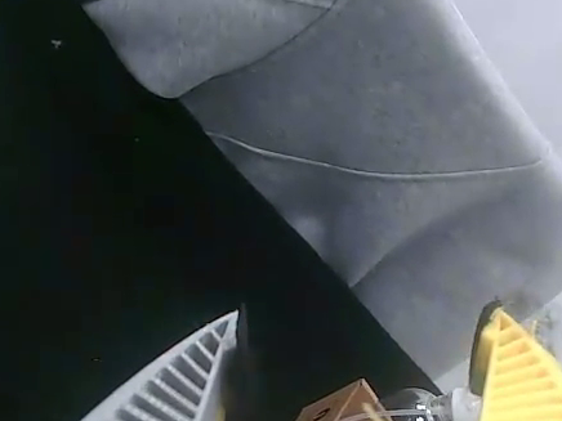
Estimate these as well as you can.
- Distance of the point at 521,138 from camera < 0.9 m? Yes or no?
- yes
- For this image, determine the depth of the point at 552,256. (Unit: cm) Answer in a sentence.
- From the viewpoint of this photo, the point at 552,256 is 47.8 cm away.
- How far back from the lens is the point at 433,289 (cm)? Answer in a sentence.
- In this image, the depth of the point at 433,289 is roughly 50.8 cm.
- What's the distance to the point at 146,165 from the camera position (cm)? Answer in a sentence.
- In this image, the depth of the point at 146,165 is roughly 39.5 cm.
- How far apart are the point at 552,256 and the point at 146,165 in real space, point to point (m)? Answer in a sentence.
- The straight-line distance between the point at 552,256 and the point at 146,165 is 0.333 m.
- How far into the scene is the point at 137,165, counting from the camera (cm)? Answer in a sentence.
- The distance from the camera to the point at 137,165 is 38.8 cm.
